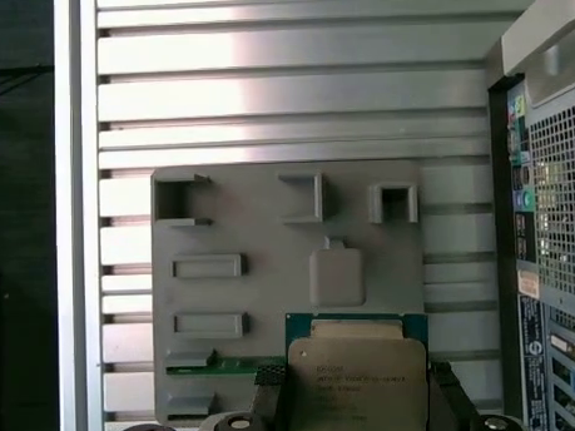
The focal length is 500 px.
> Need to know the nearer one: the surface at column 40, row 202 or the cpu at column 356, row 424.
cpu at column 356, row 424
